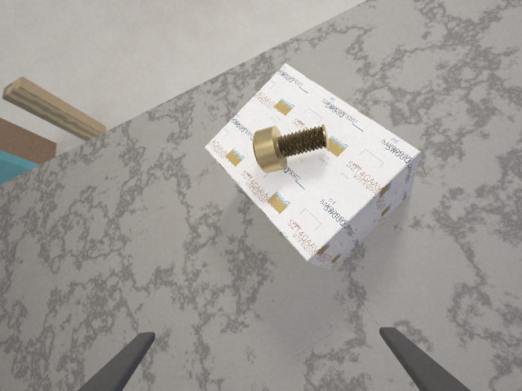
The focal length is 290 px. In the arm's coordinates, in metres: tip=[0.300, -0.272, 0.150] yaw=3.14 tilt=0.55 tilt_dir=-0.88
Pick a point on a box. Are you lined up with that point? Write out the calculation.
Box: pixel (322, 181)
Spot straight below the gripper: (329, 313)
Error right in the image ~ 0.019 m (measured in the arm's xy plane; from this camera angle, the point appears left of the landing spot)
Error up in the image ~ 0.087 m
Image right, in the arm's axes = (cos(yaw), sin(yaw)) = (cos(3.14), sin(3.14)) = (-1.000, 0.002)
Image up, in the arm's axes = (-sin(yaw), cos(yaw)) = (-0.002, -1.000)
Move = error right * image right + error up * image up = 0.019 * (-1.000, 0.002) + 0.087 * (-0.002, -1.000) = (-0.019, -0.087) m
Goal = tip + move = (0.300, -0.272) + (-0.019, -0.087) = (0.281, -0.359) m
Length of the move = sqrt((-0.019)**2 + (-0.087)**2) = 0.089 m
Lined up (within 0.02 m)? 0.089 >= 0.02, so no
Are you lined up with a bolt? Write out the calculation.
Bolt: pixel (288, 145)
Spot straight below the gripper: (329, 313)
Error right in the image ~ 0.002 m
Error up in the image ~ 0.108 m
Image right, in the arm's axes = (cos(yaw), sin(yaw)) = (cos(3.14), sin(3.14)) = (-1.000, 0.002)
Image up, in the arm's axes = (-sin(yaw), cos(yaw)) = (-0.002, -1.000)
Move = error right * image right + error up * image up = 0.002 * (-1.000, 0.002) + 0.108 * (-0.002, -1.000) = (-0.002, -0.108) m
Goal = tip + move = (0.300, -0.272) + (-0.002, -0.108) = (0.298, -0.380) m
Length of the move = sqrt((-0.002)**2 + (-0.108)**2) = 0.108 m
Lined up (within 0.02 m)? 0.108 >= 0.02, so no
